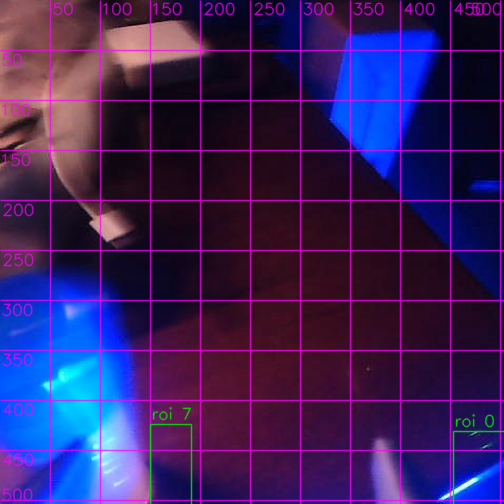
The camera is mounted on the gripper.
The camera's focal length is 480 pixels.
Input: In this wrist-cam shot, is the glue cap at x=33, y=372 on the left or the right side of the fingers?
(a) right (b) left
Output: b
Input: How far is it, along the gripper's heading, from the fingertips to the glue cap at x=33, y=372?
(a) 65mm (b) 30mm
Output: b
